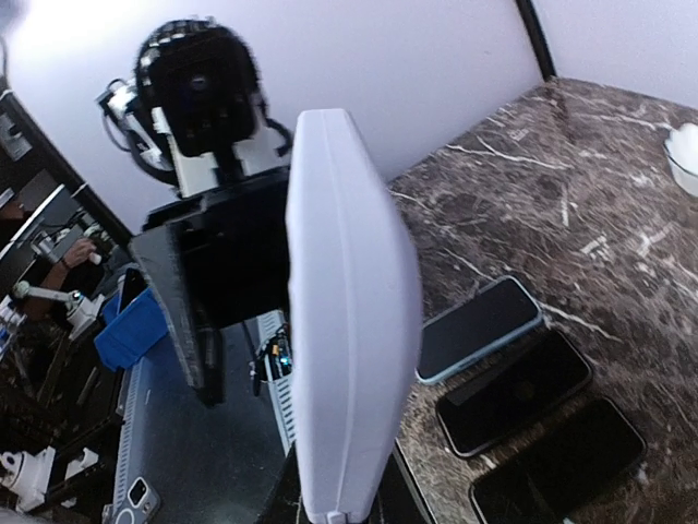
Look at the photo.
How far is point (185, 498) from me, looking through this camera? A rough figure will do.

415 mm

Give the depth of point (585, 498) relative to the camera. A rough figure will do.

209 mm

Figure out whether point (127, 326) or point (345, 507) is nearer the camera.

Point (345, 507)

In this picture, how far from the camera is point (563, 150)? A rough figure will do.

521 mm

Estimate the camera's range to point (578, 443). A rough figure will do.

244 mm

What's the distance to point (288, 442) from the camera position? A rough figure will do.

411 mm

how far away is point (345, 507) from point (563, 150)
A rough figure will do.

634 mm

